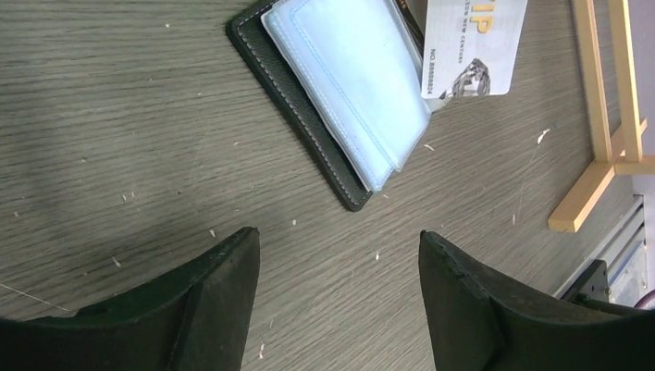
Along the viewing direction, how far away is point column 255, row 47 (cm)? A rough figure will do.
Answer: Approx. 16 cm.
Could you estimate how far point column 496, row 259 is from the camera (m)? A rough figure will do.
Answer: Approx. 0.30 m.
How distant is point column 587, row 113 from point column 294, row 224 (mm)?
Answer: Approx. 387 mm.
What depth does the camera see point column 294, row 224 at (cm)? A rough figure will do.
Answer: Approx. 18 cm.
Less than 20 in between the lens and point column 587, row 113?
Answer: Yes.
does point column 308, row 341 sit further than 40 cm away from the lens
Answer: No.
